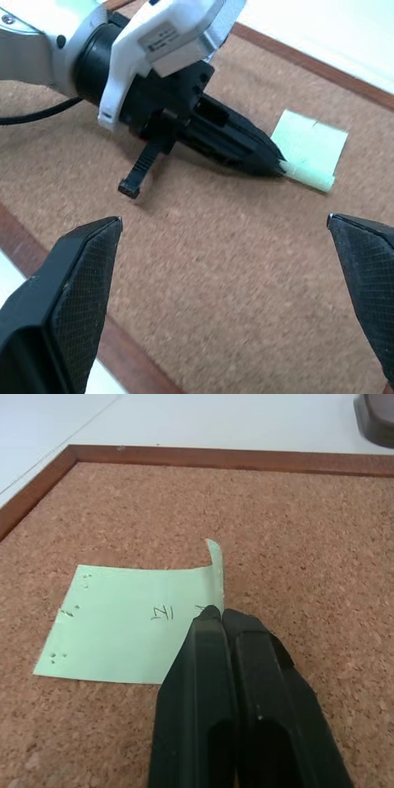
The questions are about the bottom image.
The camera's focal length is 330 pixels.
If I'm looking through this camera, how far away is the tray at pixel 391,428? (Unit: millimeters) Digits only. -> 195
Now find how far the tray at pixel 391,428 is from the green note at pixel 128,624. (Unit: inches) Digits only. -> 7.7
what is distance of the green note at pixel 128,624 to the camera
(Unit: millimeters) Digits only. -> 118
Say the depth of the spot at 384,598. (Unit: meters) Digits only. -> 0.114
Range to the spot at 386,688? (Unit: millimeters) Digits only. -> 93
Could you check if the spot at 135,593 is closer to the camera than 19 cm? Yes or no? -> Yes.
